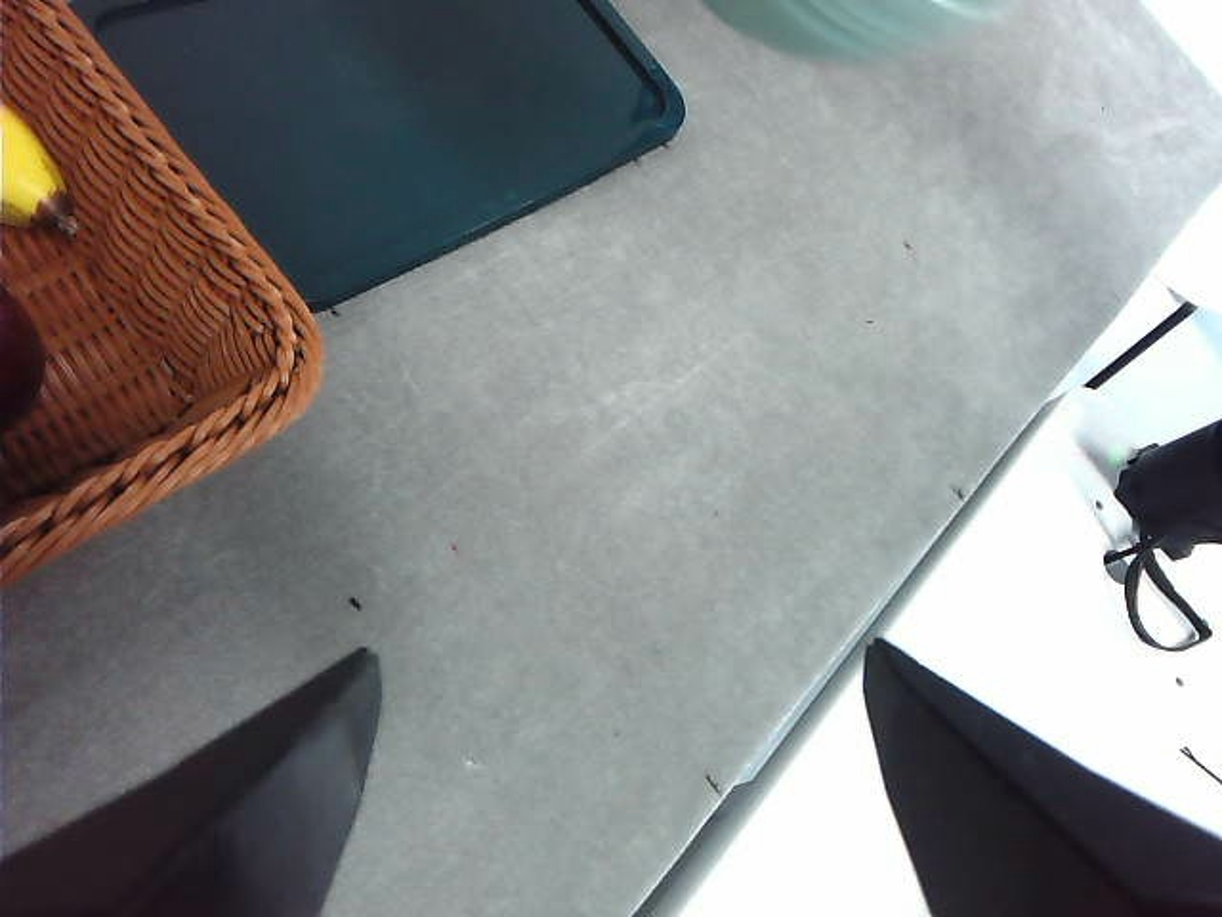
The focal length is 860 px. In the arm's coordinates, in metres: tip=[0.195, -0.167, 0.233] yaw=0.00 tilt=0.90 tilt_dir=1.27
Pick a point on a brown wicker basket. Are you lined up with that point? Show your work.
Brown wicker basket: pixel (184, 344)
Where the gripper would land if lowered vertically: (410, 817)
Error right in the picture: about -0.100 m
Error up in the picture: about 0.149 m
Picture right, in the arm's axes = (cos(yaw), sin(yaw)) = (cos(0.00), sin(0.00)) = (1.000, 0.000)
Picture up, in the arm's axes = (-sin(yaw), cos(yaw)) = (0.000, 1.000)
Move = error right * picture right + error up * picture up = -0.100 * (1.000, 0.000) + 0.149 * (0.000, 1.000) = (-0.100, 0.149) m
Target = tip + move = (0.195, -0.167) + (-0.100, 0.149) = (0.095, -0.018) m
Distance to move = sqrt((-0.100)^2 + 0.149^2) = 0.179 m
Lined up (within 0.02 m)? 0.179 >= 0.02, so no
